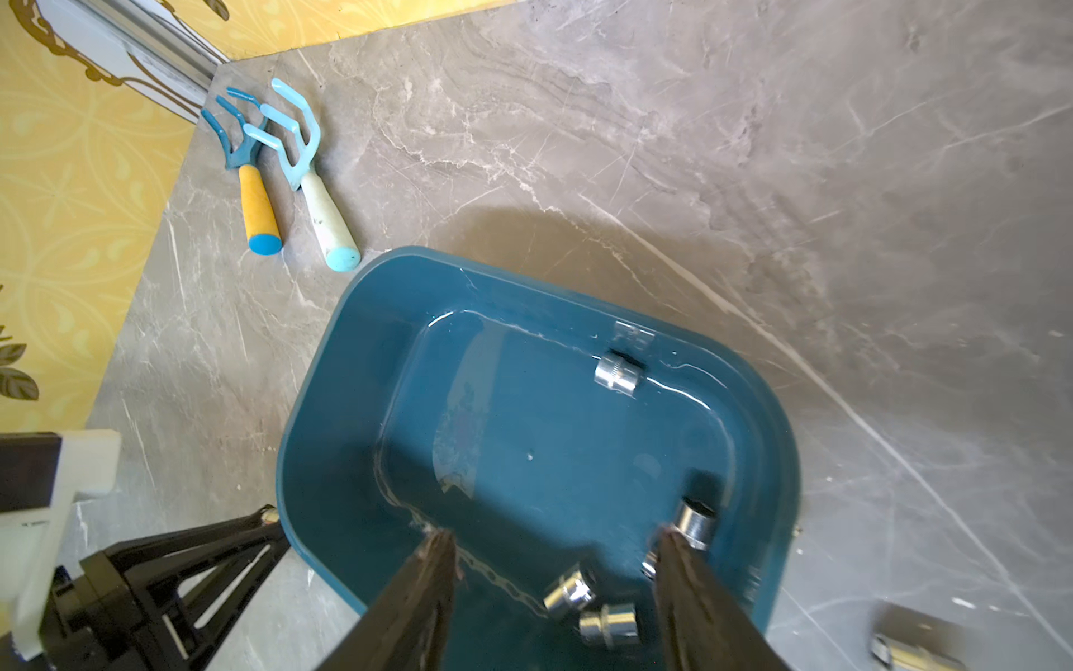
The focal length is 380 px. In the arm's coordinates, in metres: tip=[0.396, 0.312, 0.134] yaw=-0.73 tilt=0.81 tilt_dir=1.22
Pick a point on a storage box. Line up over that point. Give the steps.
Storage box: at (347, 376)
Spot straight below the gripper: (627, 498)
Offset right in the image: about -0.163 m
Offset up in the image: about 0.064 m
Image right, in the arm's axes = (cos(yaw), sin(yaw)) = (cos(-0.73), sin(-0.73)) = (0.745, -0.667)
Image up, in the arm's axes = (-sin(yaw), cos(yaw)) = (0.667, 0.745)
Move = offset right * image right + offset up * image up = -0.163 * (0.745, -0.667) + 0.064 * (0.667, 0.745) = (-0.079, 0.156) m
New position = tip + move = (0.396, 0.312) + (-0.079, 0.156) = (0.317, 0.468) m
Distance to move = sqrt((-0.079)^2 + 0.156^2) = 0.175 m
Lined up before moving (within 0.02 m)? 0.175 >= 0.02, so no
